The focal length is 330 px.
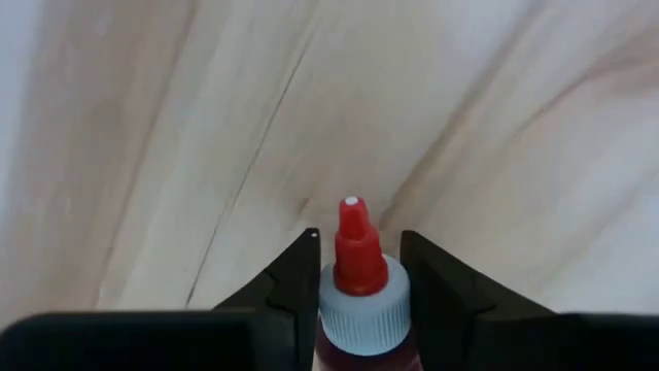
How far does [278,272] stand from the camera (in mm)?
74

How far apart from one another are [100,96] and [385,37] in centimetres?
8.6

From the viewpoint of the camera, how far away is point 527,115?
0.105 metres

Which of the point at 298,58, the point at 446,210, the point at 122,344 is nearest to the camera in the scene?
the point at 122,344

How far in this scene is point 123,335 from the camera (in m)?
0.035

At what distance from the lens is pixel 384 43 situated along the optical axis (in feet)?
0.314

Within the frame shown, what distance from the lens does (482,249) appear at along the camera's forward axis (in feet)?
0.410

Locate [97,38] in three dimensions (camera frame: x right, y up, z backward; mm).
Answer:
(-65, 41, -93)

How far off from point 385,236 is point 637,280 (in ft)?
0.345

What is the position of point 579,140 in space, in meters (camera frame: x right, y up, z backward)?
(0.081, 0.015, -0.109)

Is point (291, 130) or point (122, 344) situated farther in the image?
point (291, 130)

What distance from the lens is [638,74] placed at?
0.101m

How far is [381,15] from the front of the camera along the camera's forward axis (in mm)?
93

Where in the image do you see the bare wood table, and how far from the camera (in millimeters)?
(155,135), 104 millimeters

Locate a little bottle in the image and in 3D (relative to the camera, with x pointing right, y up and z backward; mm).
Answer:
[357, 287], at (7, -26, -87)

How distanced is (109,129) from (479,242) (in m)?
0.131

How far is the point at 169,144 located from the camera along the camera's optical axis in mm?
106

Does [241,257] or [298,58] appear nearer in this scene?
[298,58]

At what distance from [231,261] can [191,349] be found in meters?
0.091
